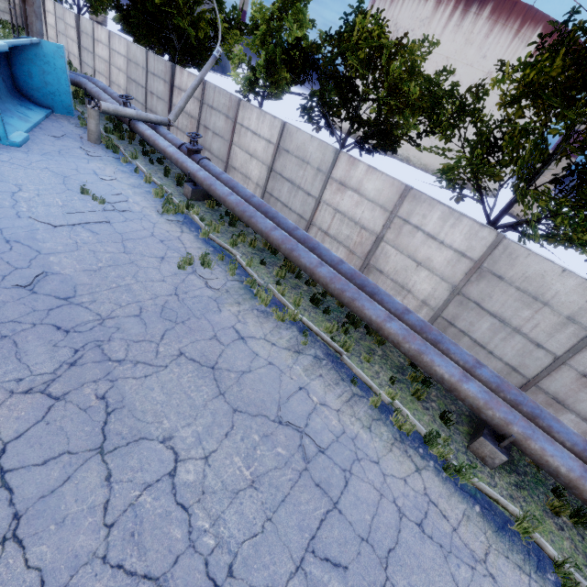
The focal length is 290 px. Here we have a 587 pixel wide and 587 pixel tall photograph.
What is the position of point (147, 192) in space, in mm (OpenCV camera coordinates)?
(-5483, -3798, 11000)

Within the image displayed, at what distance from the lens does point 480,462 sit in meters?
6.29

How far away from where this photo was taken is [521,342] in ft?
25.8

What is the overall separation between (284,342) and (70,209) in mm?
7228

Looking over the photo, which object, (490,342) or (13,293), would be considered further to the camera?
(490,342)

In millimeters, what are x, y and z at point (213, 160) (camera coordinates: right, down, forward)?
(-4097, -6766, 14984)

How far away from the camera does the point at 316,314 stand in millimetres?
8547

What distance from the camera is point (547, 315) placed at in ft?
24.1

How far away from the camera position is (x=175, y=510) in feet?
12.8

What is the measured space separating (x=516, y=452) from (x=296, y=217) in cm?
1006

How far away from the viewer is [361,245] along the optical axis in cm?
1045

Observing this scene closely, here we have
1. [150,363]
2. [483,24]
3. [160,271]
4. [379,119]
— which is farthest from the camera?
[483,24]

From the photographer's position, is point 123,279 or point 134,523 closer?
point 134,523

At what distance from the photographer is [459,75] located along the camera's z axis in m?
59.7

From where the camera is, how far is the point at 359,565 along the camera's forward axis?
13.5ft

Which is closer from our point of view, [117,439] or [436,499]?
[117,439]

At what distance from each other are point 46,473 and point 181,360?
2417mm

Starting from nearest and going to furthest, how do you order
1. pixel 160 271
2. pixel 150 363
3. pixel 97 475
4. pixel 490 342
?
pixel 97 475, pixel 150 363, pixel 160 271, pixel 490 342

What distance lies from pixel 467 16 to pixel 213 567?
8380cm

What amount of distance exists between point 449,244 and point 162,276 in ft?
26.4

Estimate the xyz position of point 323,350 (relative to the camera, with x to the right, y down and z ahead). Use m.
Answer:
(0.75, 1.44, 7.39)

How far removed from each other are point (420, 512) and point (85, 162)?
578 inches

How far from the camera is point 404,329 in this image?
23.1 feet
